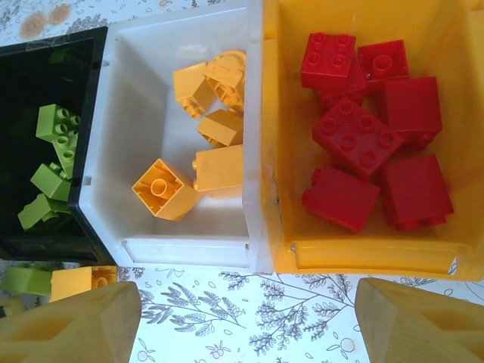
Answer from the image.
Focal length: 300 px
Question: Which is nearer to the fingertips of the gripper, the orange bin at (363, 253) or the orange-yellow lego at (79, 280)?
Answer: orange bin

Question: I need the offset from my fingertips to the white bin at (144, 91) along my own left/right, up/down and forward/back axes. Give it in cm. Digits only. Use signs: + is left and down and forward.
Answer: (8.5, -3.6, 19.0)

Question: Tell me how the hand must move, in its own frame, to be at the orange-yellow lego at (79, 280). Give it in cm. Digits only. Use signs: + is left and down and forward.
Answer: (13.1, 9.8, 10.9)

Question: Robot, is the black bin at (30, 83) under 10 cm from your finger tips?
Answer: No.

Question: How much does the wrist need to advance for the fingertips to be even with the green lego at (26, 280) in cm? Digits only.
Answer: 12.2

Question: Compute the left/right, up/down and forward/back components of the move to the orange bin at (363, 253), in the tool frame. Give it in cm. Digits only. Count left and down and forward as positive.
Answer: (-7.0, 4.1, 7.0)

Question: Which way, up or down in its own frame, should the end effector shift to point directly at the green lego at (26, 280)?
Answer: down

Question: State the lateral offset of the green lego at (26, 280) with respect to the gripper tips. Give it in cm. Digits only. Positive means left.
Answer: 18.6

